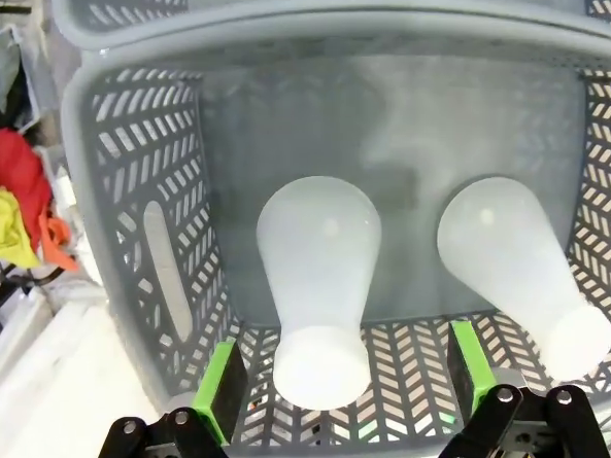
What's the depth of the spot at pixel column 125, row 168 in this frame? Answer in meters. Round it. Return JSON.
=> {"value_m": 0.15}
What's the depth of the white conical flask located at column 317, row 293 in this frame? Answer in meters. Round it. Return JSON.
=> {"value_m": 0.16}
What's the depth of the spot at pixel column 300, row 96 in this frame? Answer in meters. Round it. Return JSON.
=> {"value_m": 0.23}
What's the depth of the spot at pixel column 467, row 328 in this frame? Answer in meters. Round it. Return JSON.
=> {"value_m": 0.12}
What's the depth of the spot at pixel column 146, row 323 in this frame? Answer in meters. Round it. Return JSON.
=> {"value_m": 0.16}
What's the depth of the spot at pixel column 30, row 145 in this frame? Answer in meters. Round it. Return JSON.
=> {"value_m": 1.02}
